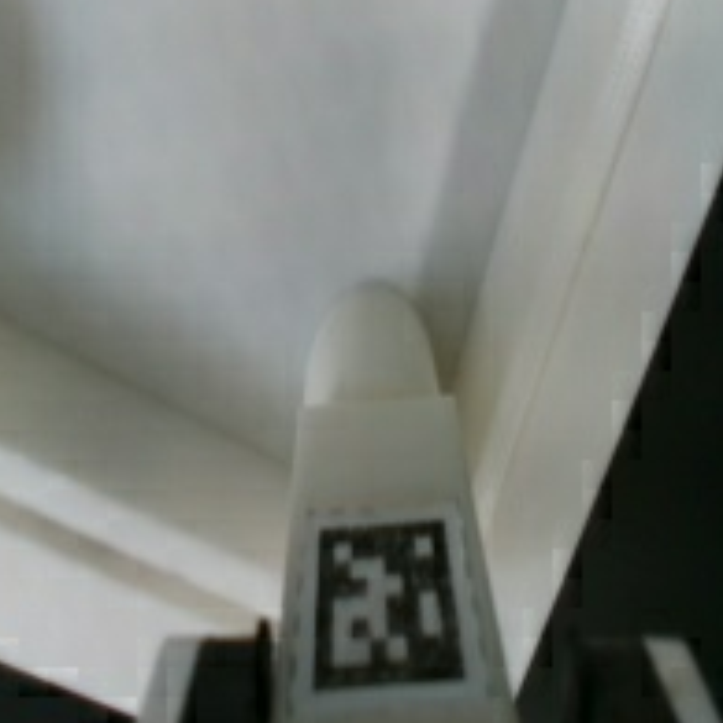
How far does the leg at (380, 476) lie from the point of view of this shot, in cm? I'd estimate 9.8 cm.
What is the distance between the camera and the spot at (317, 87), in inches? Roughly 5.0 in from the viewpoint.
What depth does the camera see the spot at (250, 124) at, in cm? Its depth is about 12.7 cm.
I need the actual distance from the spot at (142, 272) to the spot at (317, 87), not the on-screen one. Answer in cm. ~4.6 cm
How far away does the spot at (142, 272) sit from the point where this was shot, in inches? About 5.3 in from the camera.
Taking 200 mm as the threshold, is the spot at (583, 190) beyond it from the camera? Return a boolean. False
